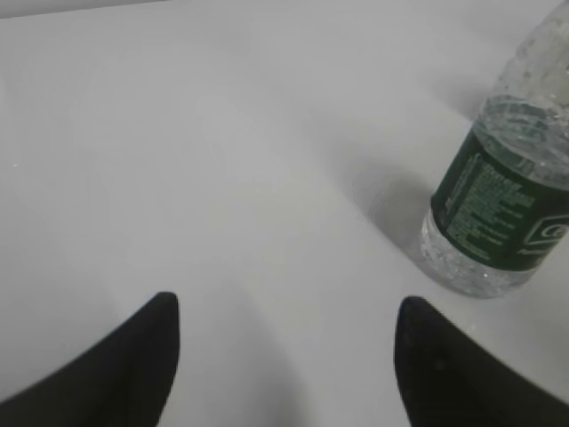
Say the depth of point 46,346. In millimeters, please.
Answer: 177 millimeters.
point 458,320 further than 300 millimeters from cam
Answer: No.
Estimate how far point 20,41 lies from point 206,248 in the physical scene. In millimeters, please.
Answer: 263 millimeters.
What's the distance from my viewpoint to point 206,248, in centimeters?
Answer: 22.4 centimeters.
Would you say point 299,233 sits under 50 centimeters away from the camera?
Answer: Yes.
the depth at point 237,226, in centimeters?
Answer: 23.8 centimeters.
